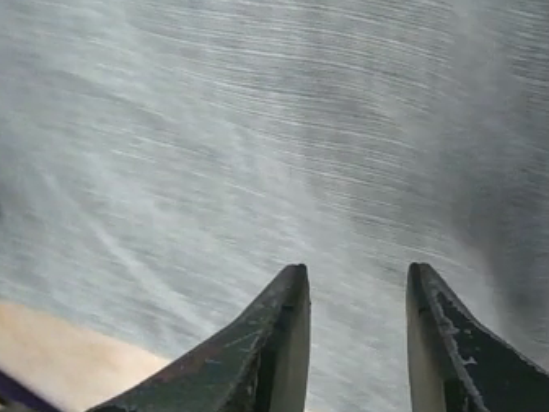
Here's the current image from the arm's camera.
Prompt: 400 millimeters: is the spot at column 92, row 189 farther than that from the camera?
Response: no

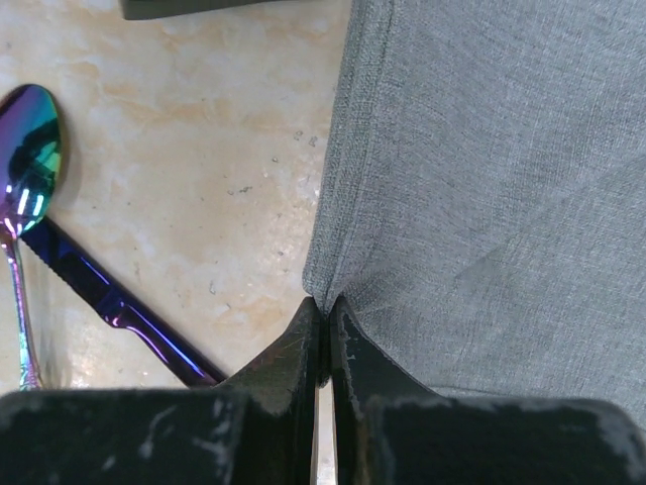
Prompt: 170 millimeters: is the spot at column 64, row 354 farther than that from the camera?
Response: yes

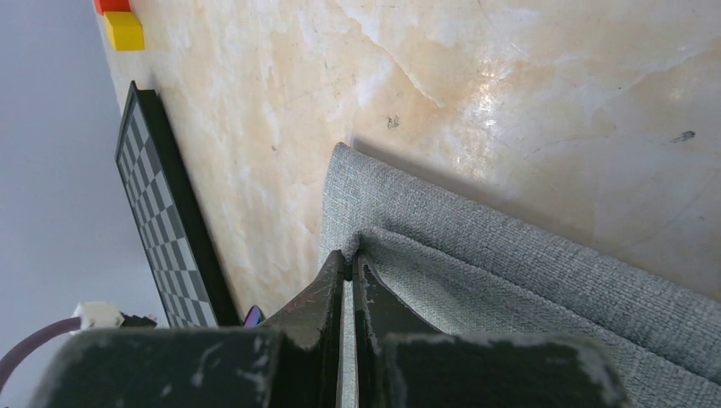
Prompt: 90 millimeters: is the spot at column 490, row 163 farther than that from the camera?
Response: yes

